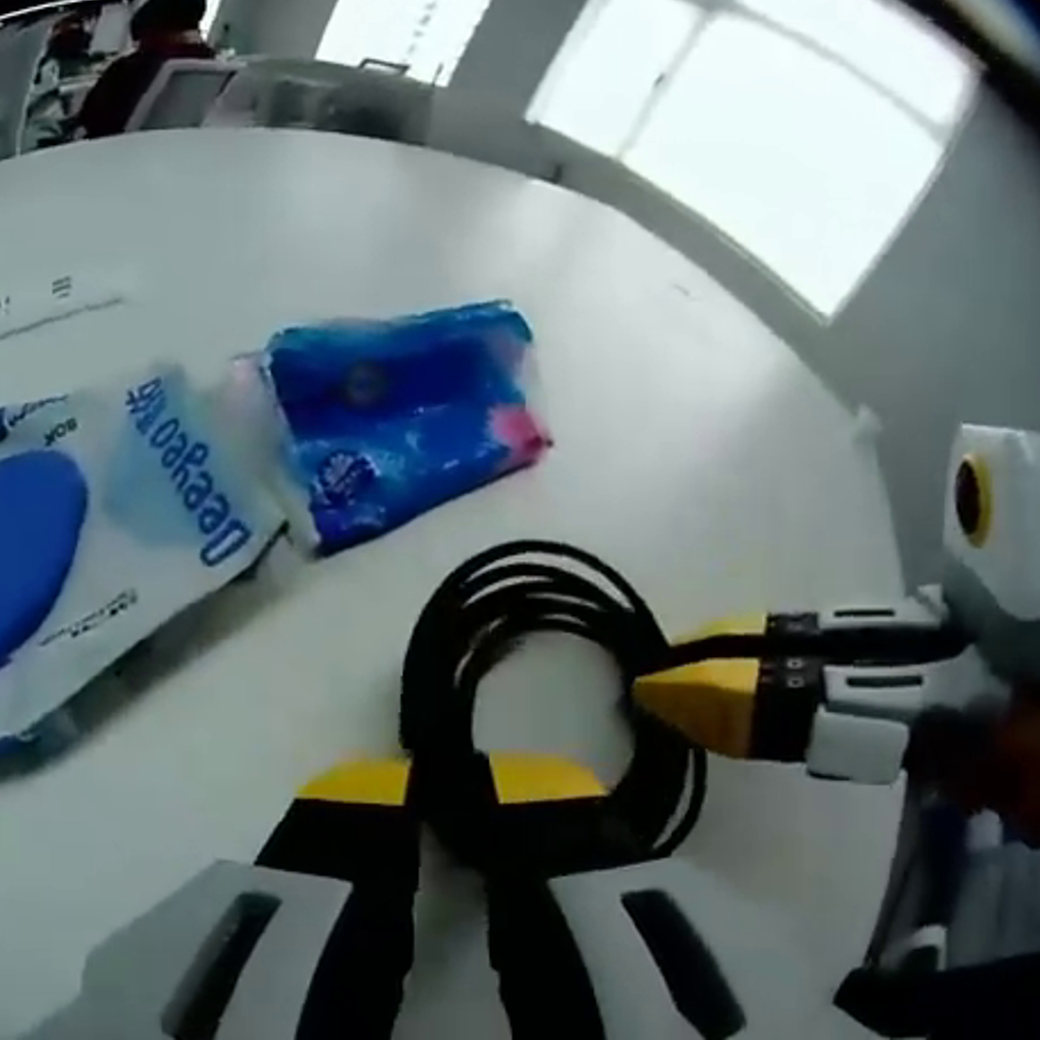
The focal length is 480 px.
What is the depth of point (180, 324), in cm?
19.8
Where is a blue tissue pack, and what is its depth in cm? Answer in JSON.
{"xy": [406, 413], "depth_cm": 18.8}
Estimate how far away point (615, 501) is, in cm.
23.6
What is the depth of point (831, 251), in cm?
128.0
